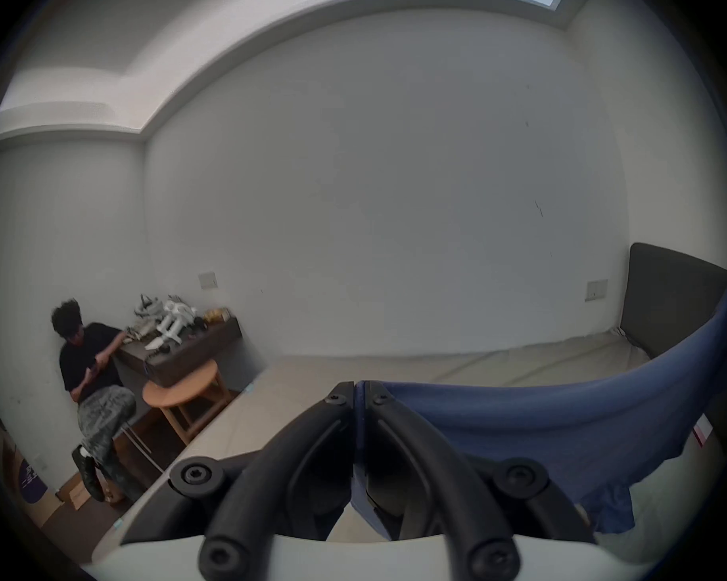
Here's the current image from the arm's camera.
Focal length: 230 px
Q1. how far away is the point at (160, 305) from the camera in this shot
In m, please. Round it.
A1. Around 1.11 metres.

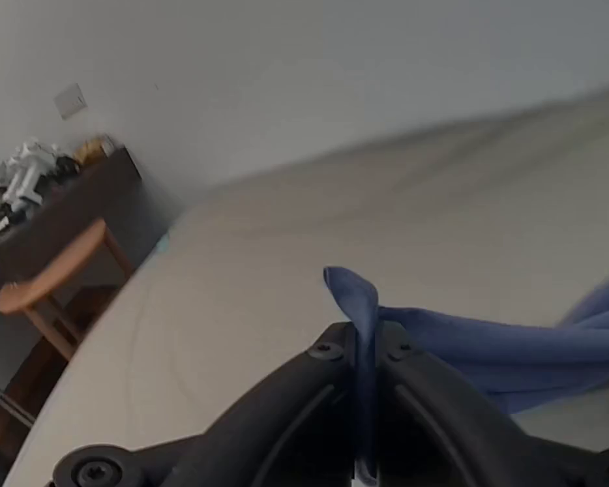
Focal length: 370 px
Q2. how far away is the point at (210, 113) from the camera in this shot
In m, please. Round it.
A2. Around 1.07 metres.

